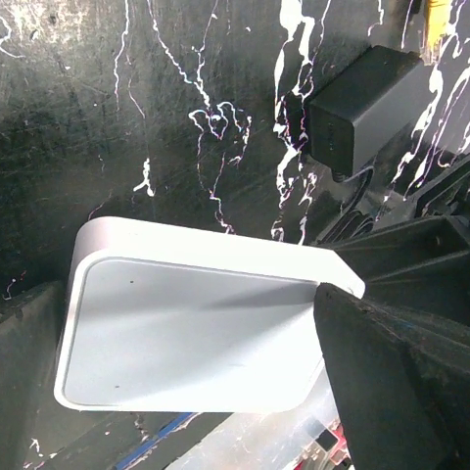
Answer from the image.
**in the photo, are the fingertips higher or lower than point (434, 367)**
Higher.

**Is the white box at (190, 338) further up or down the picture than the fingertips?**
Down.

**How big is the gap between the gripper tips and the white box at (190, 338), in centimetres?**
About 1.7 centimetres.

